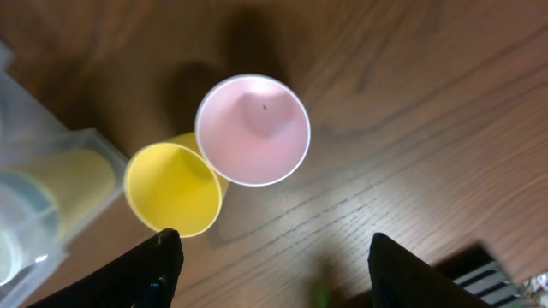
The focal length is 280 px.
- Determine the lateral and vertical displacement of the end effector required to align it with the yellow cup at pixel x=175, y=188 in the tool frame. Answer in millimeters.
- left: 89 mm and down: 65 mm
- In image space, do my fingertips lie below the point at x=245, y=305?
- no
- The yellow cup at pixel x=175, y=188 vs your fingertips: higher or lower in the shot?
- higher
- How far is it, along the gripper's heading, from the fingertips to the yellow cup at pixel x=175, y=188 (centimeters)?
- 14.6 cm
